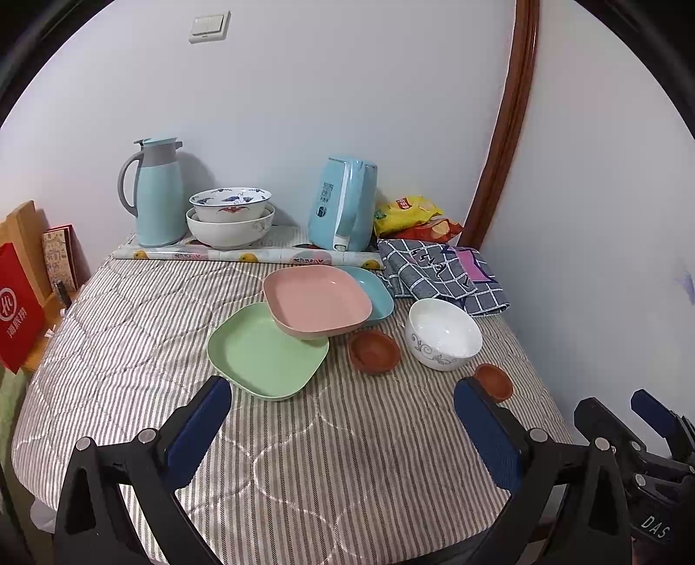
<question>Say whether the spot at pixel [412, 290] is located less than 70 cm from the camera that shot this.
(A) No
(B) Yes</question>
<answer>(B)</answer>
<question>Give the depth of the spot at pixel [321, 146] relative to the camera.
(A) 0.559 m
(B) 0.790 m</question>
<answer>(A)</answer>
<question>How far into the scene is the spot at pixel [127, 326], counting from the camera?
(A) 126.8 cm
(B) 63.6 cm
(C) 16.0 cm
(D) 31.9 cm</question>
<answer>(D)</answer>
